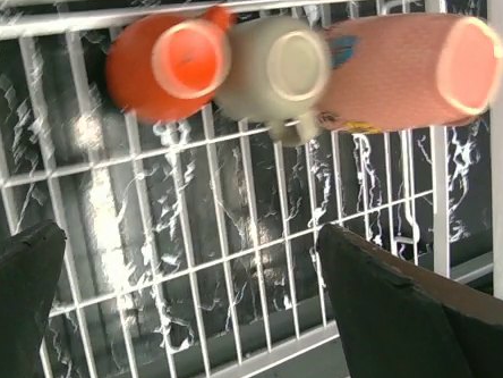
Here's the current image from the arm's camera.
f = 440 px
(1) Would turning the camera right swing it away from or toward the dish rack seen at x=141, y=194?
Solution: away from
(2) In the camera image, which side of the mug seen at x=276, y=80, left or right, is the one nearer the gripper?
Solution: left
(3) A stop to keep the mug seen at x=276, y=80 from being dragged toward the gripper should go on which side of the mug seen at x=276, y=80, left or right, in the camera's view?
Solution: left
